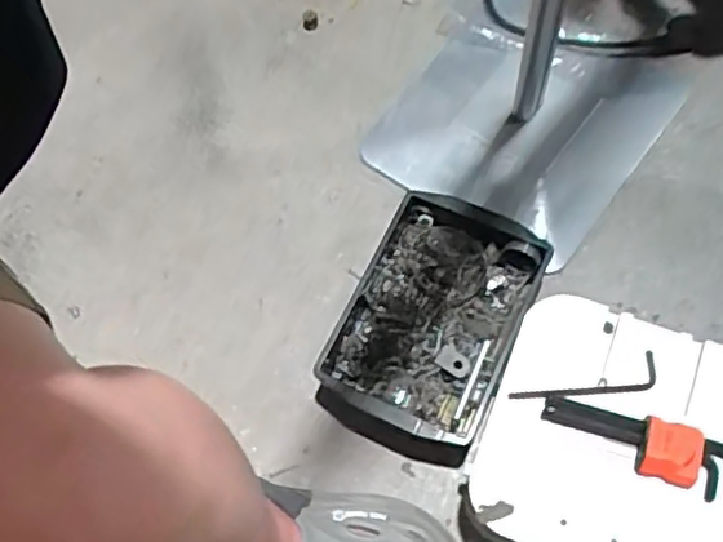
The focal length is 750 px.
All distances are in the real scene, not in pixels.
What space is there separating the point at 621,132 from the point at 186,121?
0.548m

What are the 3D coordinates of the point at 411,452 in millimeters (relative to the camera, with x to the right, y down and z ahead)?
(53, 195, 807)

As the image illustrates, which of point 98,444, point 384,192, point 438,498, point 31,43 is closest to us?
point 31,43

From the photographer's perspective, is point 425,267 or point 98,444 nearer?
point 98,444

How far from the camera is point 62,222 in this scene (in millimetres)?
932

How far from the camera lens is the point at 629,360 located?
2.333ft

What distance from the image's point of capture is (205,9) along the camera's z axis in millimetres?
1079

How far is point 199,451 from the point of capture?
40.0 centimetres

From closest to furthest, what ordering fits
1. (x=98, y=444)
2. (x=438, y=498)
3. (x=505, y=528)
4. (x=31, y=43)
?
(x=31, y=43), (x=98, y=444), (x=505, y=528), (x=438, y=498)

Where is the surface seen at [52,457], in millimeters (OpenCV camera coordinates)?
(-120, 72, 293)

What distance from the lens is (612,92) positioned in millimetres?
943

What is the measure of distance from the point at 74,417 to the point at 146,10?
0.999 metres

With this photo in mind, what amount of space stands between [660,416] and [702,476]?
63 millimetres

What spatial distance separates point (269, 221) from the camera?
0.929m

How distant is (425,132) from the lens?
0.953 meters

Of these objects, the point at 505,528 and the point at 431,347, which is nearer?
the point at 505,528

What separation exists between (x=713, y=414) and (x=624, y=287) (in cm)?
20.6

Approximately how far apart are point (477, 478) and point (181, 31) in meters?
0.768

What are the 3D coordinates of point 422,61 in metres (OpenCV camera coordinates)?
(0.080, -0.274, 0.981)

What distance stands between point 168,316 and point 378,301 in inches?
10.41

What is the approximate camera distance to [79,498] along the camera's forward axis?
30.2 cm

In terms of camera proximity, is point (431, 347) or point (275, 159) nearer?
point (431, 347)

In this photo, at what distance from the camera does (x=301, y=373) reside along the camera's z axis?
850 mm
